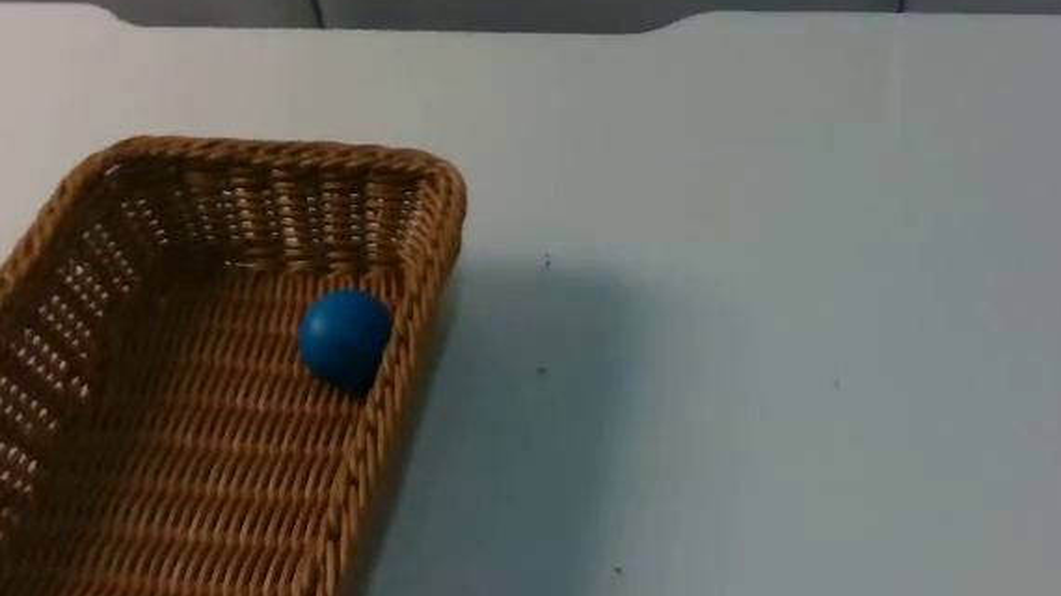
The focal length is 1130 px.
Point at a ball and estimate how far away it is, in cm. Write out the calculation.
Pixel: (345, 338)
Edge pixels: (326, 384), (360, 289)
Span in the image = sqrt((360 - 326)^2 + (384 - 289)^2) = 101 px
True span: about 4.5 cm
Distance from the camera = focal length * true span / span in the image = 1130 * 4.5 / 101 = 50.3 cm
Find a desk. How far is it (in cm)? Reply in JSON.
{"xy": [857, 386], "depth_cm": 52.3}
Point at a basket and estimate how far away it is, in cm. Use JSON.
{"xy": [110, 554], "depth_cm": 47.2}
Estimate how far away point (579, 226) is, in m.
0.610
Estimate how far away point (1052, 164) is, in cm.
62.5
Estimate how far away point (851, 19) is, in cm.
73.4
